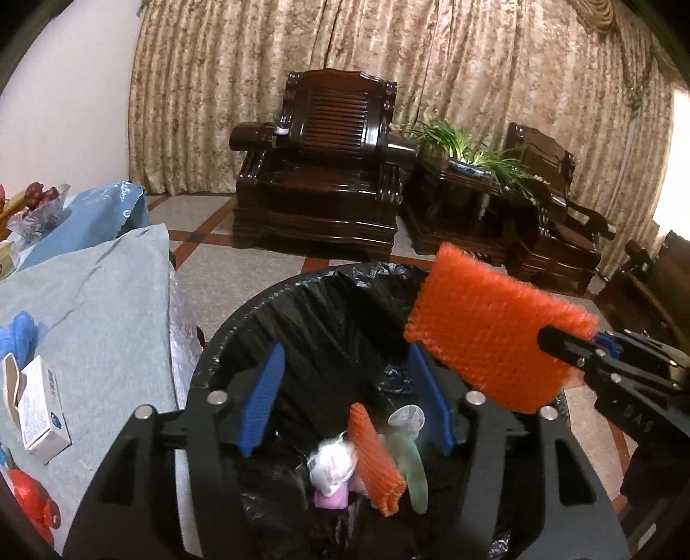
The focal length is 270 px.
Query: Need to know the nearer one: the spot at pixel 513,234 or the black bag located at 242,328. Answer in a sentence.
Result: The spot at pixel 513,234 and the black bag located at 242,328 differ in depth, and the closer of them is the black bag located at 242,328.
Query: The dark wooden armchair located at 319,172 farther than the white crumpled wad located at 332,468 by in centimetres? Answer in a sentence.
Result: Seen from the camera, the dark wooden armchair located at 319,172 lies further off than the white crumpled wad located at 332,468 by about 111.8 cm.
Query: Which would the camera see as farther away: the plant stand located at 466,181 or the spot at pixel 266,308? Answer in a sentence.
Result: Between the spot at pixel 266,308 and the plant stand located at 466,181, the one that lies farther from the camera is the plant stand located at 466,181.
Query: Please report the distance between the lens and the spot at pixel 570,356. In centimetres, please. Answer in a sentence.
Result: Relative to the camera, the spot at pixel 570,356 sits at a depth of 10.7 cm.
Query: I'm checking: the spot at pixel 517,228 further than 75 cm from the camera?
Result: Yes
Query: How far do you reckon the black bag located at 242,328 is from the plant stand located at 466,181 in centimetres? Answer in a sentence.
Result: Taking depth into account, the black bag located at 242,328 and the plant stand located at 466,181 are 135.0 cm apart.
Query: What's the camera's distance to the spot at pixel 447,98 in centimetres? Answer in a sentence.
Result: The spot at pixel 447,98 appears at a camera distance of 139.9 cm.
